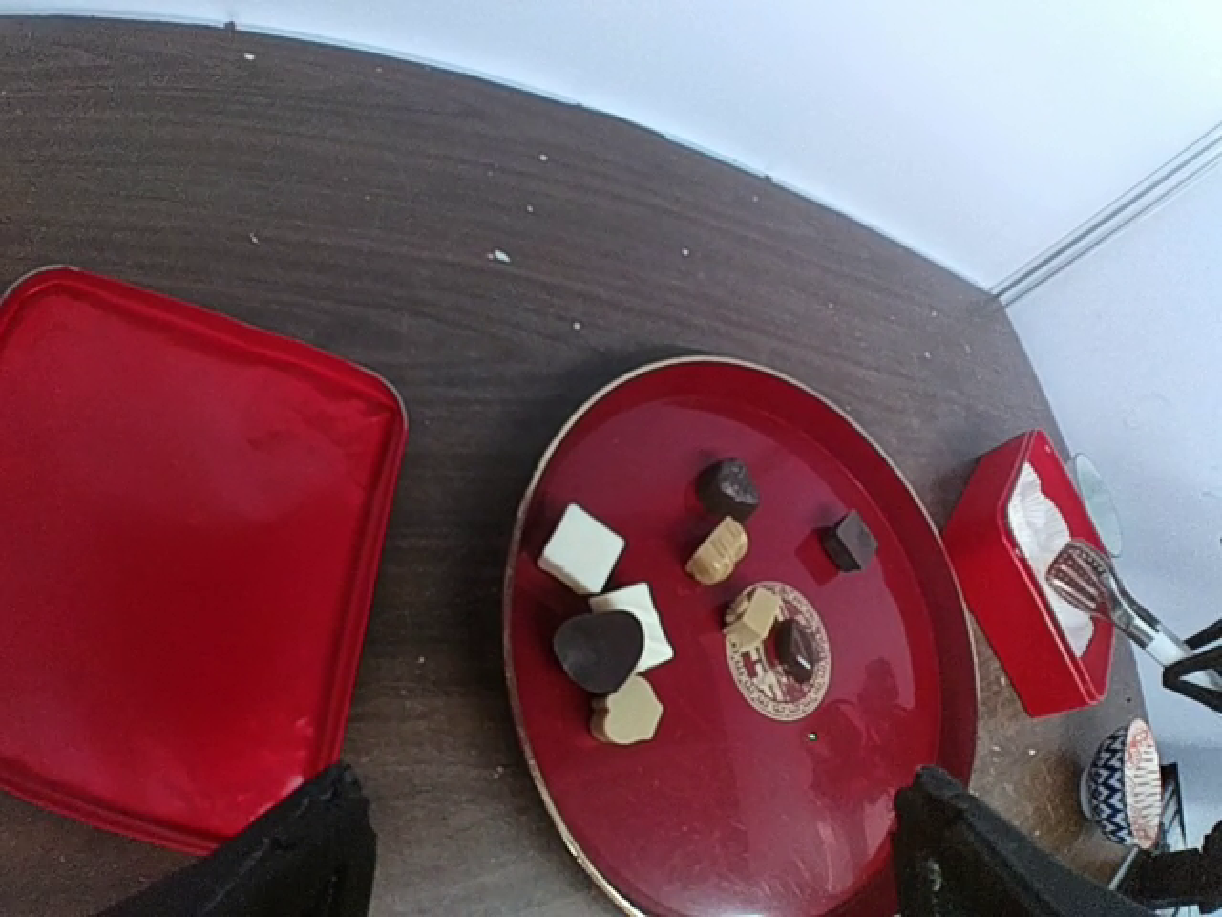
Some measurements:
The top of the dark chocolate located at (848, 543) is 2.0 centimeters above the table.
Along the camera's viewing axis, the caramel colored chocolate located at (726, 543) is 28.6 centimeters out.
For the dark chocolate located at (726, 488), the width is 2.8 centimeters.
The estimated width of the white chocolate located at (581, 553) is 2.7 centimeters.
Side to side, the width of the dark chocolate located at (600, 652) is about 3.2 centimeters.
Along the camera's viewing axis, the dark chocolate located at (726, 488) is 30.5 centimeters out.
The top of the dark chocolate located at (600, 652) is 2.6 centimeters above the table.
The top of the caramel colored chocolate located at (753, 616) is 2.3 centimeters above the table.
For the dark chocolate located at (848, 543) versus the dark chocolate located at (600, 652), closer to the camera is the dark chocolate located at (600, 652).
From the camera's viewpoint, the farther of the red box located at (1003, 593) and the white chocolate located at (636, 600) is the red box.
